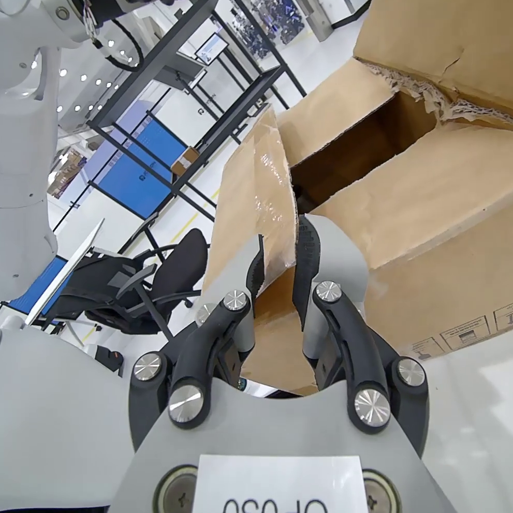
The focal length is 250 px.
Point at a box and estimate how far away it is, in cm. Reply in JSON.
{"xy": [190, 154], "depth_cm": 126.7}
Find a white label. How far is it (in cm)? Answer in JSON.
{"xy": [232, 484], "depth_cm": 4.6}
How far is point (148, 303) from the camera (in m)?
1.041
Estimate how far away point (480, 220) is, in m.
0.110
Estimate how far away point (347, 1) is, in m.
3.210
